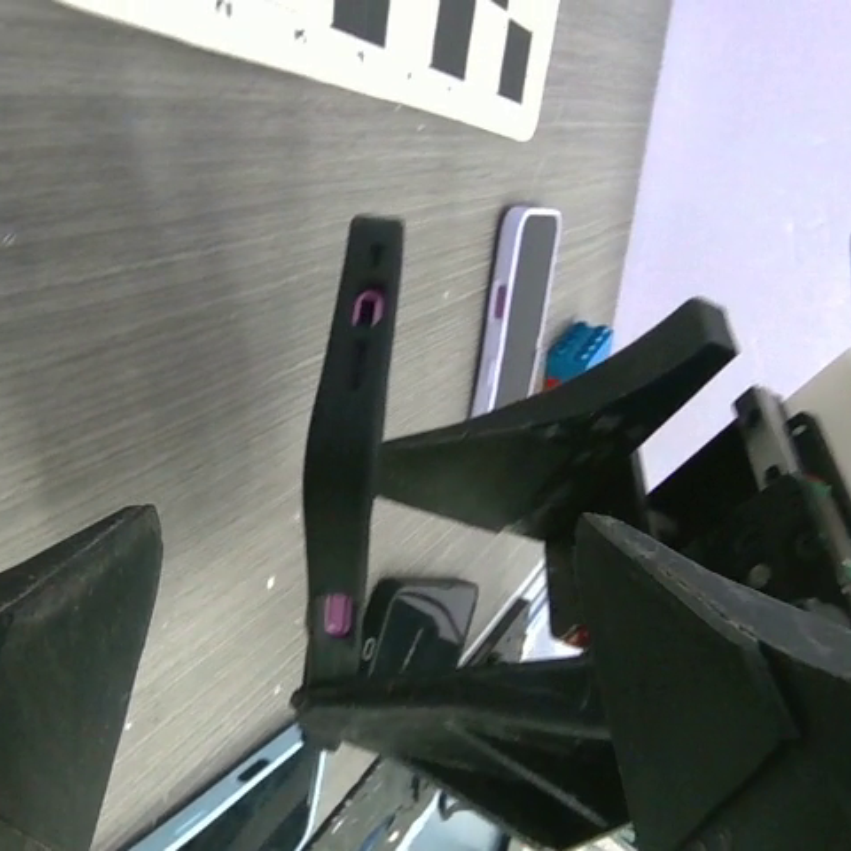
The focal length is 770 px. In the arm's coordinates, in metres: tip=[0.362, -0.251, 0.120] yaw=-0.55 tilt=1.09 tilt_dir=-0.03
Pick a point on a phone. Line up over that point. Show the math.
Phone: pixel (530, 222)
Going straight down, the gripper lands at: (20, 413)
Offset right in the image ~ 0.324 m
Offset up in the image ~ 0.007 m
Image right, in the arm's axes = (cos(yaw), sin(yaw)) = (cos(-0.55), sin(-0.55)) = (0.853, -0.523)
Image up, in the arm's axes = (-sin(yaw), cos(yaw)) = (0.523, 0.853)
Move = offset right * image right + offset up * image up = 0.324 * (0.853, -0.523) + 0.007 * (0.523, 0.853) = (0.280, -0.163) m
Target = tip + move = (0.362, -0.251) + (0.280, -0.163) = (0.642, -0.414) m
Distance to move = sqrt(0.280**2 + (-0.163)**2) = 0.324 m
Already lined up (within 0.02 m)? 0.324 >= 0.02, so no
